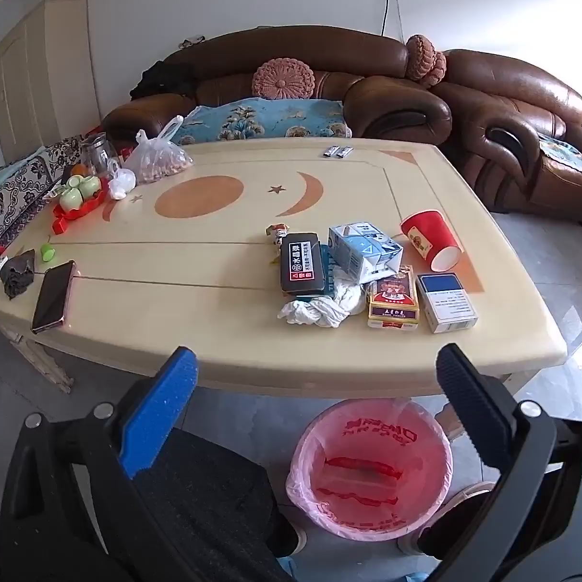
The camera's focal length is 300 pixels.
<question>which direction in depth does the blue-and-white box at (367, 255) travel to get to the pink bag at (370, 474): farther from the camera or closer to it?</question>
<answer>Farther</answer>
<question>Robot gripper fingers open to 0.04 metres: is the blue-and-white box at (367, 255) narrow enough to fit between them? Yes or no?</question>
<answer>No</answer>
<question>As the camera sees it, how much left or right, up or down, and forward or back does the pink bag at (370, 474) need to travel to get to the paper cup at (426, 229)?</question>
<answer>0.04 metres right, 0.54 metres up, 0.15 metres back</answer>
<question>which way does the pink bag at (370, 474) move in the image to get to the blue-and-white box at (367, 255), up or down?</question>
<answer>Up</answer>
